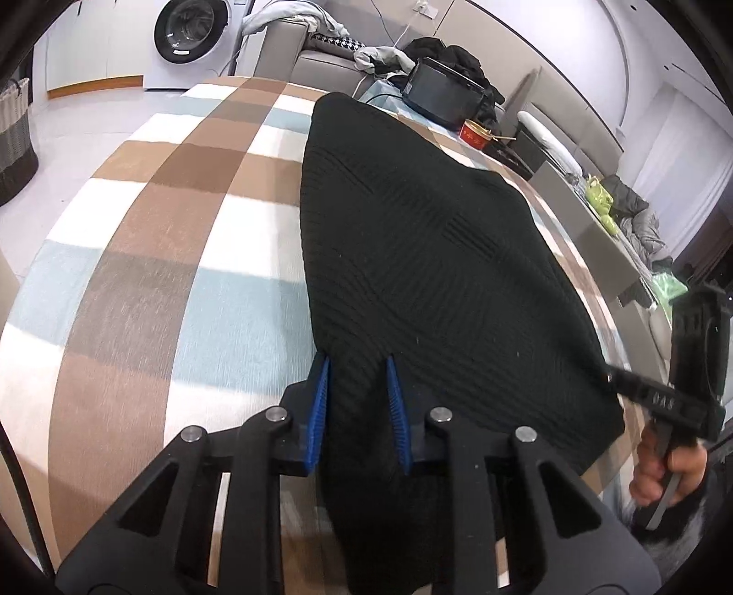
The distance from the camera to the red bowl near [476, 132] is 36 inches.
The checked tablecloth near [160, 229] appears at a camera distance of 6 inches.
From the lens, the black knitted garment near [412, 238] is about 7 inches away.
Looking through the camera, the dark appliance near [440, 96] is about 34 inches away.
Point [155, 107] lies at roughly 43 inches from the camera.
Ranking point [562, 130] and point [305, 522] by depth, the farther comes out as point [562, 130].
